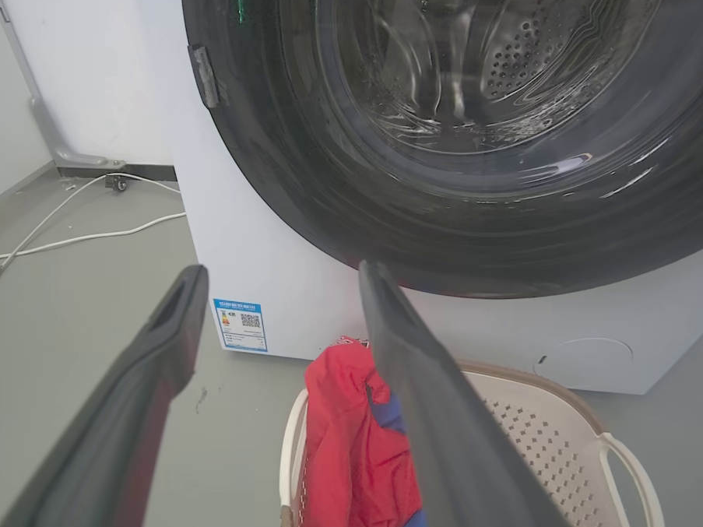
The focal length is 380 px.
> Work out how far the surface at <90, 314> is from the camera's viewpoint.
Approximately 26.7 inches.
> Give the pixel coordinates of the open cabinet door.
No open cabinet door in view.
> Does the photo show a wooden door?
No.
